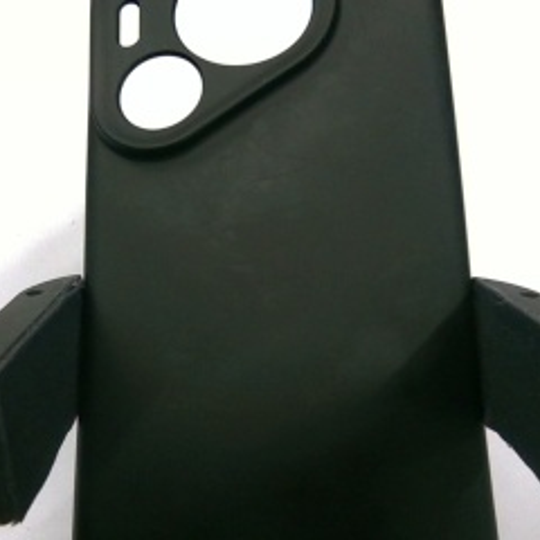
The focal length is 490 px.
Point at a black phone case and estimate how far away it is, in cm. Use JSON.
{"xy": [282, 410], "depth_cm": 8.6}
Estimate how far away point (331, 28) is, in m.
0.097
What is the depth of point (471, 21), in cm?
23.6
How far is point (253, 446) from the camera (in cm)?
8.6
